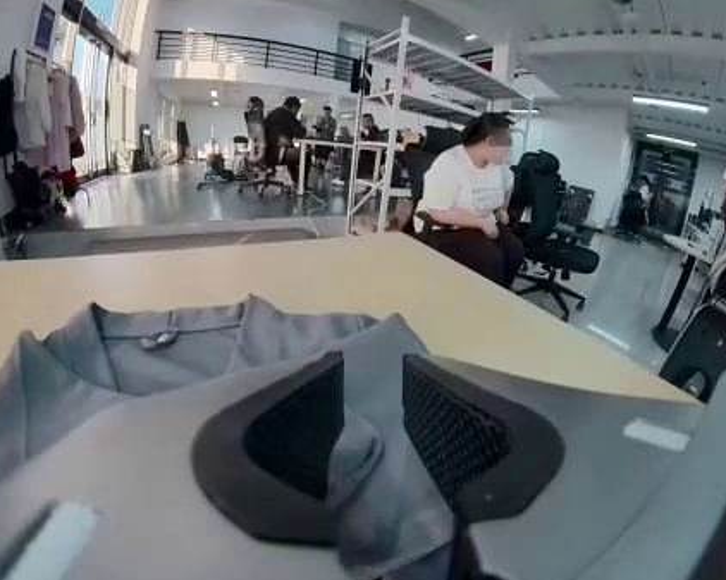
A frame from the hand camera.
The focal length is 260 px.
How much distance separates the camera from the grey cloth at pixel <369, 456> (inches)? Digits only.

6.4

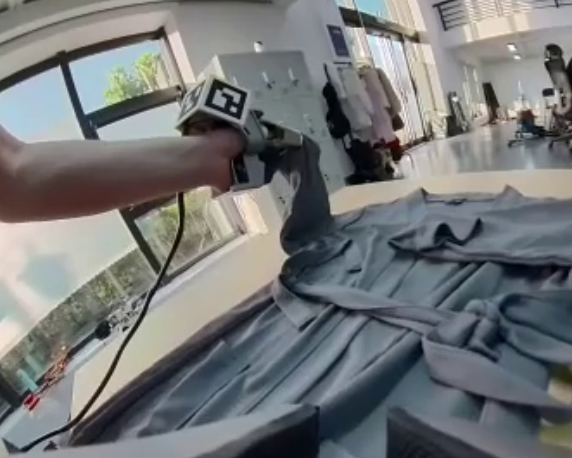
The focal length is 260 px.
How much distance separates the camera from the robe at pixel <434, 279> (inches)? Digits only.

10.3

